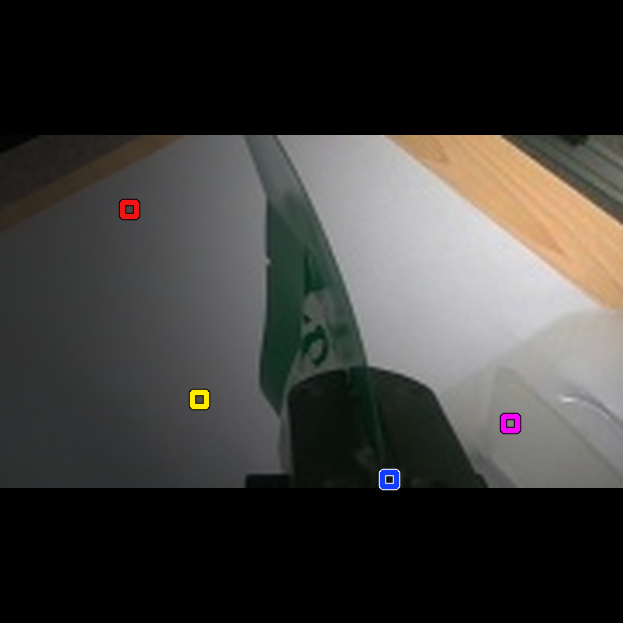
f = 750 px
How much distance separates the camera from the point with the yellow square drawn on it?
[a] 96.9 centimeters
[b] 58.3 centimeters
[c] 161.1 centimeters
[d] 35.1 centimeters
d
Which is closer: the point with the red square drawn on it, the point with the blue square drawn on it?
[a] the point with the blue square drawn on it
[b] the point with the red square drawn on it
a
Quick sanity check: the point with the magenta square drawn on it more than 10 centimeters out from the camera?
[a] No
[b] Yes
b
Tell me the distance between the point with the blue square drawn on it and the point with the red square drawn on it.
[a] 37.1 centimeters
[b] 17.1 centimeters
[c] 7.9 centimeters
a
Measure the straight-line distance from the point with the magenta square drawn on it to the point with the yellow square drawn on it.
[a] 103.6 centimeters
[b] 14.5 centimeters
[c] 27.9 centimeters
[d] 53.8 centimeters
b
